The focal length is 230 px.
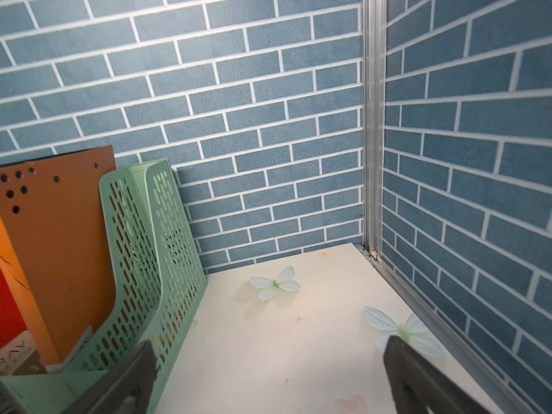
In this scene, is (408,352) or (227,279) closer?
(408,352)

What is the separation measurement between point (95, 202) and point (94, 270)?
0.315ft

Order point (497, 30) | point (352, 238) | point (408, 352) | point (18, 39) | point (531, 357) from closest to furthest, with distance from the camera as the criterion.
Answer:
1. point (408, 352)
2. point (497, 30)
3. point (531, 357)
4. point (18, 39)
5. point (352, 238)

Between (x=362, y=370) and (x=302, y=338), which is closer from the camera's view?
(x=362, y=370)

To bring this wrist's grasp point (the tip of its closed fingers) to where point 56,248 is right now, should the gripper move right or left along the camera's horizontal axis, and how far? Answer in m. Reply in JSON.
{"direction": "left", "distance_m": 0.261}

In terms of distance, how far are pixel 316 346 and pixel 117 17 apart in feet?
1.99

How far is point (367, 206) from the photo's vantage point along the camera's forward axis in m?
0.58

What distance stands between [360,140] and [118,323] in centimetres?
56.9

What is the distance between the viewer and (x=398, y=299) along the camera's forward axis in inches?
16.84

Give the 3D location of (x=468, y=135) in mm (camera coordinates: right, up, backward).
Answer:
(249, 86, -321)

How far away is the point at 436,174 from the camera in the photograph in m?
0.39

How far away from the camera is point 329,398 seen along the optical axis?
0.30 meters

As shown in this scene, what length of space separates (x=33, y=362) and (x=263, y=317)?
0.34 metres

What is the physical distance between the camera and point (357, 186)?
22.60 inches

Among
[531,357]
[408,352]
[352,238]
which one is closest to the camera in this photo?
[408,352]

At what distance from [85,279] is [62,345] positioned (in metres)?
0.08

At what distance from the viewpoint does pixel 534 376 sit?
292mm

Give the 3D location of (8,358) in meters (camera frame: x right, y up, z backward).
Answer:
(-0.365, -0.192, -0.288)

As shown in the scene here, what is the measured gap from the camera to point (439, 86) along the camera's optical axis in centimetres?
35.1

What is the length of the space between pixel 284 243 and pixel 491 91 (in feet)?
1.42

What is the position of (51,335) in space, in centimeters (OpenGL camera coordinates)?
(-26.2, -14.0, -25.1)

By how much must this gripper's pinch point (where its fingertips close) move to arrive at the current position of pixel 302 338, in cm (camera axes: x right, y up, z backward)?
(4.7, -14.9, -28.7)

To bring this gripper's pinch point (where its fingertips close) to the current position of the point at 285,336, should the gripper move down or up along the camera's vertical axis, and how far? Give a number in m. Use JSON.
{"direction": "down", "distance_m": 0.150}

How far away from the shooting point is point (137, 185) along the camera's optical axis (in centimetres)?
43.6

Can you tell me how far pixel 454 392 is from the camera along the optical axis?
0.07 meters

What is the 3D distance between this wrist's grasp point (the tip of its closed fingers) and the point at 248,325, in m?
0.36

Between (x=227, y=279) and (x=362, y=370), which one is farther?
(x=227, y=279)
